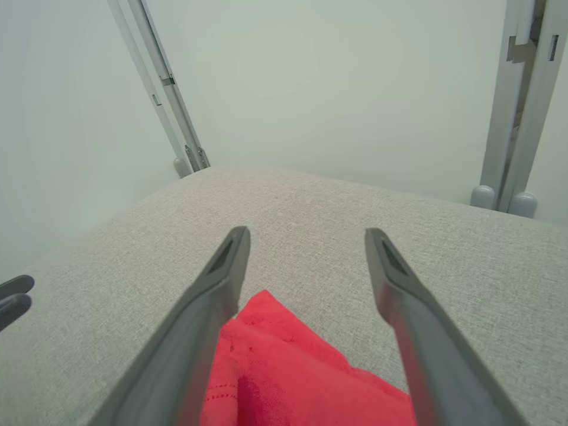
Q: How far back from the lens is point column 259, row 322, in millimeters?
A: 209 mm or so.
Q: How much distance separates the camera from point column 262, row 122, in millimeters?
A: Close to 850 mm.
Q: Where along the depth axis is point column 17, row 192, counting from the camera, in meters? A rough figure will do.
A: Close to 0.80 m.
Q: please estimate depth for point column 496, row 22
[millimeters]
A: 412 mm or so.
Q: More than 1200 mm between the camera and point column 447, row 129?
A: Nope
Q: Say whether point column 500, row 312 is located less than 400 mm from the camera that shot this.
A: Yep
